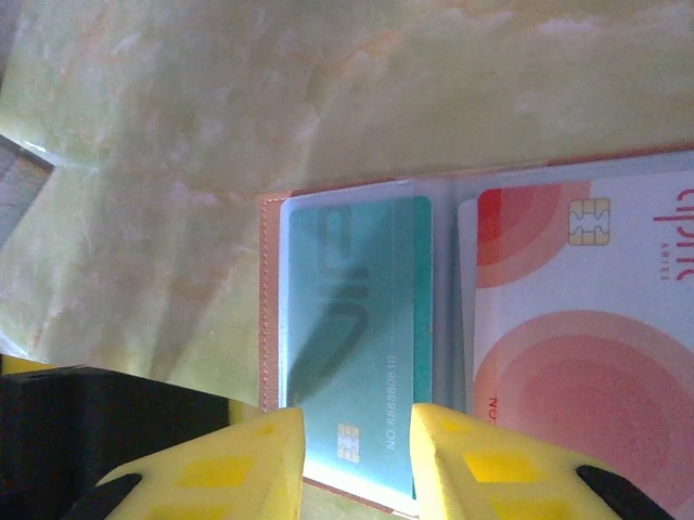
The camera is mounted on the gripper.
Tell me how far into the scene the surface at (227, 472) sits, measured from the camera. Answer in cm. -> Looks like 6.9 centimeters.
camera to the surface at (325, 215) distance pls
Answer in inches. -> It's 5.6 inches away.
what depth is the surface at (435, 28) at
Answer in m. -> 0.136 meters.
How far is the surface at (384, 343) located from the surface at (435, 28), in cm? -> Around 10.2 centimeters.
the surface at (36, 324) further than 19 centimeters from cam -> Yes
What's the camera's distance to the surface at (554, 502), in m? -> Close to 0.057 meters.
